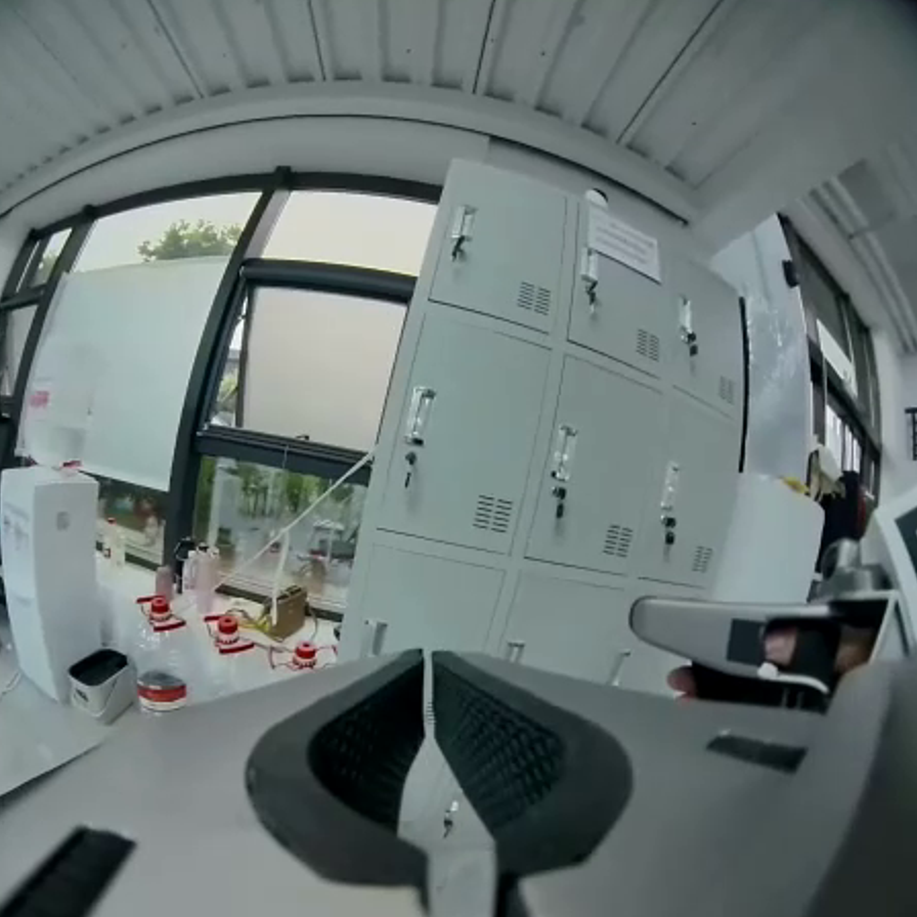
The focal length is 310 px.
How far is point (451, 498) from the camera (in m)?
0.571
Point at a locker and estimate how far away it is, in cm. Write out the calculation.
Position in the image: (471, 408)
Edge pixels: (442, 539), (486, 331)
Size in the image = √((486 − 442)² + (539 − 331)²) = 213 px
Physical size ≈ 41.3 cm
Distance = focal length × physical size ÷ size in the image = 310 × 41.3 ÷ 213 = 60.1 cm
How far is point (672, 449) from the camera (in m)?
0.601
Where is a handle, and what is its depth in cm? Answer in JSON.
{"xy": [420, 400], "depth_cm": 55.5}
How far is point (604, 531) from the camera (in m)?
0.600
